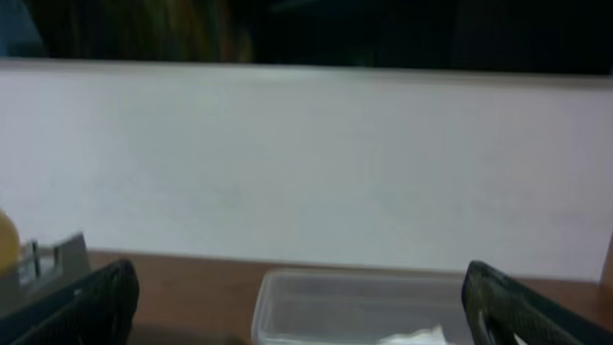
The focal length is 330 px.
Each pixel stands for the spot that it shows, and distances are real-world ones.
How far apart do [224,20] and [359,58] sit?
0.27m

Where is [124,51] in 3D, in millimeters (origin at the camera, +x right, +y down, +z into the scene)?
(-359, -239, 632)

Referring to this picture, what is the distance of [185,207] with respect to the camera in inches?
25.00

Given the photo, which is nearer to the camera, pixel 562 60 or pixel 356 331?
pixel 356 331

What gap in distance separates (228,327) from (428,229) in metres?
0.40

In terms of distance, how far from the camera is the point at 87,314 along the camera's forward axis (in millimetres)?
72

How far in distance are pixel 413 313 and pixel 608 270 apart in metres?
0.47

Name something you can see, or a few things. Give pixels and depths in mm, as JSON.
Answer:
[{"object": "tub", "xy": [360, 307], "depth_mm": 416}]

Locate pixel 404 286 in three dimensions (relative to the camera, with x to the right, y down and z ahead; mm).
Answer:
(120, 140, 411)

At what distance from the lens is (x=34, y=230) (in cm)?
65.3

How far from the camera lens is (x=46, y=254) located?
44.1cm

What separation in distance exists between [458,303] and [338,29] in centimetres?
49.0

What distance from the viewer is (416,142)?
59.9 cm

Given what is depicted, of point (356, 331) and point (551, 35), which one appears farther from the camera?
point (551, 35)

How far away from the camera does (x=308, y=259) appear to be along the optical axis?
649 millimetres

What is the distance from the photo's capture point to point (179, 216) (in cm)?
63.9

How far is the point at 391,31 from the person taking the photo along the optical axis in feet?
2.00

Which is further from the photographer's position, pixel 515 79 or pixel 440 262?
pixel 440 262
